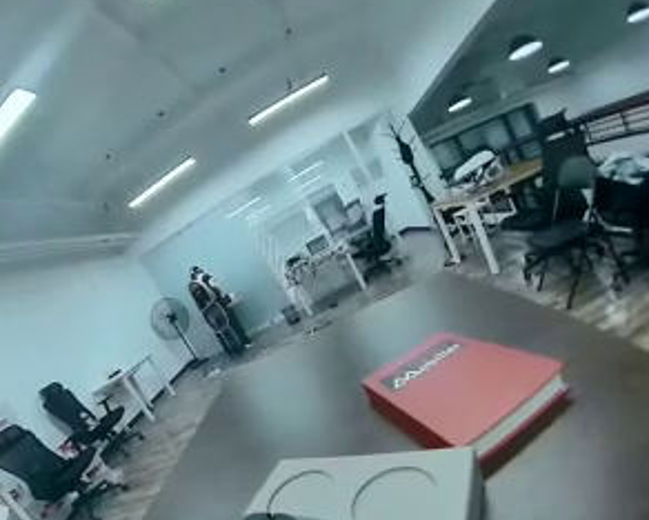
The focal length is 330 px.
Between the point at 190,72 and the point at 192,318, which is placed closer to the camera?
the point at 190,72

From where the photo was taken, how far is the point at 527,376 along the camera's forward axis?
0.348 m

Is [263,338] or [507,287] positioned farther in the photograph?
[263,338]

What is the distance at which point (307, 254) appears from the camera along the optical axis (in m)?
5.020

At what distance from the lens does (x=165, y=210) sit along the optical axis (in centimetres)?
558.6

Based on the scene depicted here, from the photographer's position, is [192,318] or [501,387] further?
[192,318]

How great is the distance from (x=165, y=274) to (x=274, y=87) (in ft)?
11.803

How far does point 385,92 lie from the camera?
547.5cm

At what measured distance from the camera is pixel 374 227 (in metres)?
5.114

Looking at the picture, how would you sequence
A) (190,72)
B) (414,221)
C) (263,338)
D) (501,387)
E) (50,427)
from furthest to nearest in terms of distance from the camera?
1. (414,221)
2. (263,338)
3. (190,72)
4. (50,427)
5. (501,387)

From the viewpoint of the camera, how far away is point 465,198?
2934 millimetres

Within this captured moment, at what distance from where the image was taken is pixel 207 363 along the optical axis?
16.914 feet

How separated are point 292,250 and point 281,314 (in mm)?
1113

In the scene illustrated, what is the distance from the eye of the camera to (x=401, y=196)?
19.070 feet

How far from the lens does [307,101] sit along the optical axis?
18.079 ft

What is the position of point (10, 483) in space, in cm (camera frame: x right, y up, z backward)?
(-290.2, -189.1, -179.0)

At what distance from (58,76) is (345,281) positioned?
463.8cm

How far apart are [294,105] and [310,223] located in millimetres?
1939

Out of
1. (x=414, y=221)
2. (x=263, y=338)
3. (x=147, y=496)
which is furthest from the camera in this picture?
(x=414, y=221)

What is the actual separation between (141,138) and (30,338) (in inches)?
126.70

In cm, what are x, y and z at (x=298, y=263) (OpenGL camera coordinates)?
(-35.7, -4.1, -482.5)

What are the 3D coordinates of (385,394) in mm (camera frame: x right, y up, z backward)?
(90, -183, -444)

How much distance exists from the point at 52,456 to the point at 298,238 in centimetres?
464.9
